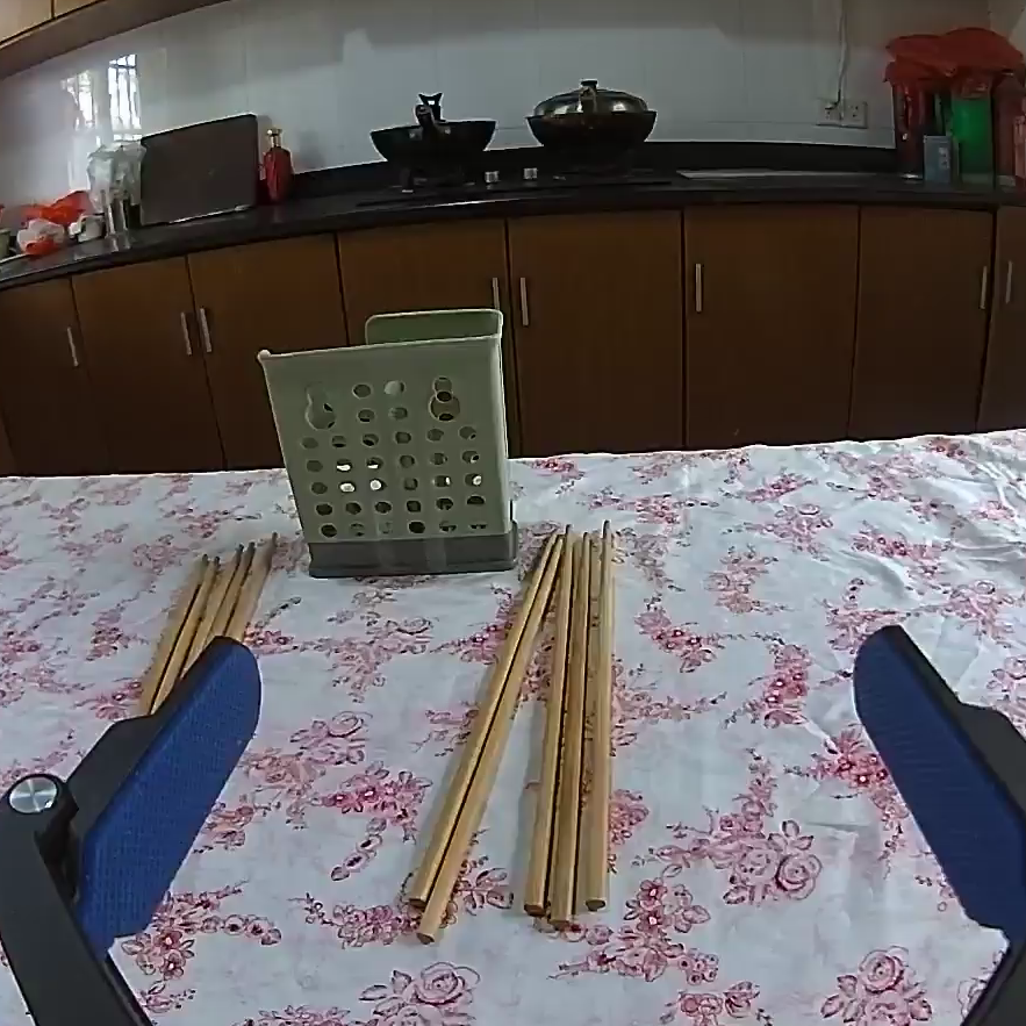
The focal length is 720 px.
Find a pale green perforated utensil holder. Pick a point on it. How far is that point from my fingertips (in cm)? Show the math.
Where the fingertips would meet: at (565, 631), depth ≈ 12.9 cm
Pale green perforated utensil holder: at (393, 450), depth ≈ 37.8 cm
Forward = object depth − fingertip depth = 37.8 − 12.9 = 24.9 cm
Right of the fingertips ≈ -9.0 cm
Down from the fingertips ≈ -2.7 cm
Straight-line distance = √(forward² + right² + down²) = √(24.9² + (-9.0)² + (-2.7)²) = 26.6 cm
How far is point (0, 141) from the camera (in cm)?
180.4
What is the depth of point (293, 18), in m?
1.731
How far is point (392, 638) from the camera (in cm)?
35.1
